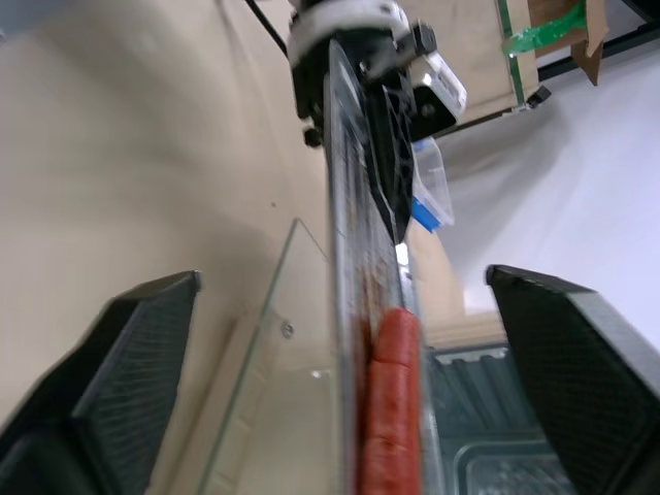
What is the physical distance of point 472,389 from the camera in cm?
37.1

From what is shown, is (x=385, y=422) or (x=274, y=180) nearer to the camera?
(x=385, y=422)

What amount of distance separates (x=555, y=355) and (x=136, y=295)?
79 millimetres

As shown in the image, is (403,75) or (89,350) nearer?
(89,350)

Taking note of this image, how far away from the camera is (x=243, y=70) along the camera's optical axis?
1.123ft

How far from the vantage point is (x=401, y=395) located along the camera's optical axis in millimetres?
113

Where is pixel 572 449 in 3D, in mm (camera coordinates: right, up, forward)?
(43, -35, 70)

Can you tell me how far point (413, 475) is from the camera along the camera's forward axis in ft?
0.321

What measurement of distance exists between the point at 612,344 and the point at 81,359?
0.266ft

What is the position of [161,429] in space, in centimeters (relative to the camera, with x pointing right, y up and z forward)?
(-3.1, -3.4, 7.6)

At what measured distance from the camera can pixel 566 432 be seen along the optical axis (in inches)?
2.80

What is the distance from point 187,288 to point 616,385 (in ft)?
0.271

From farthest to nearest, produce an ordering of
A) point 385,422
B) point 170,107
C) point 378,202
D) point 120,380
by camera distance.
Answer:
point 170,107 > point 378,202 > point 385,422 > point 120,380

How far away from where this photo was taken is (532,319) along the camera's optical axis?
0.267ft

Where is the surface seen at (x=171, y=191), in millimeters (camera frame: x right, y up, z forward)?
(-86, 31, 229)

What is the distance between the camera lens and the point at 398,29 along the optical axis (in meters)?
0.195

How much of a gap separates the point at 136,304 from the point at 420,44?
17.2 cm

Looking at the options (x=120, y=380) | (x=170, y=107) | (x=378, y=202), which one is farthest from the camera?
(x=170, y=107)

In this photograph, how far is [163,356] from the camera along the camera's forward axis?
0.251 ft

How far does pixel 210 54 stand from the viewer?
1.006 ft

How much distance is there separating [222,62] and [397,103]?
0.190 meters

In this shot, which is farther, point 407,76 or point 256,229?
point 256,229

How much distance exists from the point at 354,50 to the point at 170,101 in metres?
0.124
